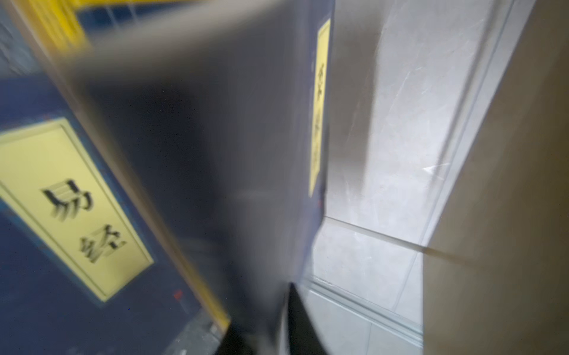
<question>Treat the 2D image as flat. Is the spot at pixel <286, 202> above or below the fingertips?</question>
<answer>above</answer>
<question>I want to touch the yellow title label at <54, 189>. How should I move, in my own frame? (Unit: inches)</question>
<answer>left by 3.7; up by 1.7; forward by 0.6</answer>
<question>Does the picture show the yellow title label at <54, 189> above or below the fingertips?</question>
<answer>above</answer>
